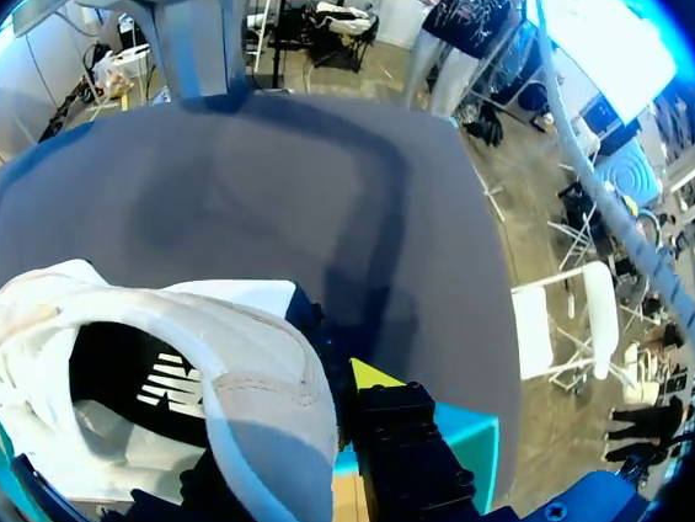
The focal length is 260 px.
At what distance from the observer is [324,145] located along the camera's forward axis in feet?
1.51

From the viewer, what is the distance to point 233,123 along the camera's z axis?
0.43 m

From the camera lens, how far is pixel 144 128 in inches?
14.83

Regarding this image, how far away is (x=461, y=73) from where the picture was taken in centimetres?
116.4

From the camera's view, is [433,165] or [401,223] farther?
[433,165]

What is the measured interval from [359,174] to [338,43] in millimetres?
2190

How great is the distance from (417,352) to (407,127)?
0.48 m

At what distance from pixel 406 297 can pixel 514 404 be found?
1.175 feet

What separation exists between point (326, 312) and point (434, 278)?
0.20 metres

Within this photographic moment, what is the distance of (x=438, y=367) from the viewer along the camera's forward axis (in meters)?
0.38

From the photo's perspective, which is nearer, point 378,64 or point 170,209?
point 170,209

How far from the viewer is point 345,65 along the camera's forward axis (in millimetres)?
1789

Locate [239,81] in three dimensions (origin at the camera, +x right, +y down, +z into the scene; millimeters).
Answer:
(-411, -708, 779)

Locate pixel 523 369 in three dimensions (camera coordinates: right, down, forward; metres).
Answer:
(0.747, 0.451, 0.838)

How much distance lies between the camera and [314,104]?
49.5 cm

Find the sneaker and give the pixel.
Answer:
(183, 367)

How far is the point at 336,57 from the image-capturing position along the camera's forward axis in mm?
1783

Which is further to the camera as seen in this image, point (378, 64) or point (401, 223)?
point (378, 64)
